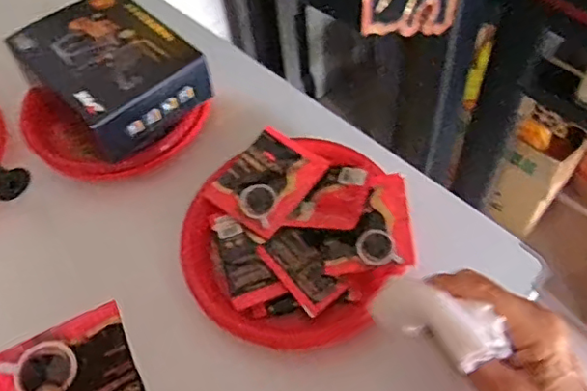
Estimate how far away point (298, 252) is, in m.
0.416
